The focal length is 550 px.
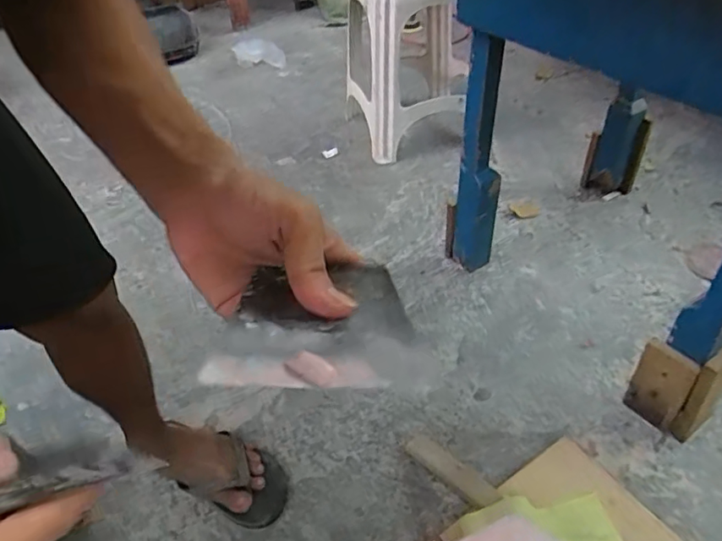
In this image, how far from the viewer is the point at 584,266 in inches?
47.64

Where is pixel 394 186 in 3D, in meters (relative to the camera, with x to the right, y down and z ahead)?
(0.090, -0.227, 1.476)

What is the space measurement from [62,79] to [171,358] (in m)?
0.789

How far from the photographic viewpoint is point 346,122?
1725 millimetres

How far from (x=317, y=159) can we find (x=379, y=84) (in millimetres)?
331

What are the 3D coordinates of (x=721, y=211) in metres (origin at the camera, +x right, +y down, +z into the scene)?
(0.911, -0.148, 1.379)

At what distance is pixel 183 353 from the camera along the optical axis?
1.087m

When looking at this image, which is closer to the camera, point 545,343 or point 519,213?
point 545,343

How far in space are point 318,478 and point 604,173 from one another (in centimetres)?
100.0

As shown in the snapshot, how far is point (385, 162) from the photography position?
1.529 m

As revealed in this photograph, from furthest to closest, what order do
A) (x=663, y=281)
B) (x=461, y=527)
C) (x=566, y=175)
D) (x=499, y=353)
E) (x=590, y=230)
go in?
(x=566, y=175) → (x=590, y=230) → (x=663, y=281) → (x=499, y=353) → (x=461, y=527)

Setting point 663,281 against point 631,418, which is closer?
point 631,418

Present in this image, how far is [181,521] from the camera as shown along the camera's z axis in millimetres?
841

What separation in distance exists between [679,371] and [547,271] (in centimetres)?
40.3

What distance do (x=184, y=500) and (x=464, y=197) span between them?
74.6 cm

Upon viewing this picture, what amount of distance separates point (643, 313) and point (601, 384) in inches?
8.25

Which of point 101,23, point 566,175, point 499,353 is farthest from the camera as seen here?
point 566,175

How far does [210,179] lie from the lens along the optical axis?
30.8cm

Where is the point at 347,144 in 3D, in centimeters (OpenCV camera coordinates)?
(-4.2, -38.2, 166.3)

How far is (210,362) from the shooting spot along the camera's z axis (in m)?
0.244

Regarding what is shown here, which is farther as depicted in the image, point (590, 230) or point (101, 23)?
point (590, 230)

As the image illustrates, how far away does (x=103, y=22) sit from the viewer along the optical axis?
378 mm

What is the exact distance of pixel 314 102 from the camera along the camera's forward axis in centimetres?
191.4
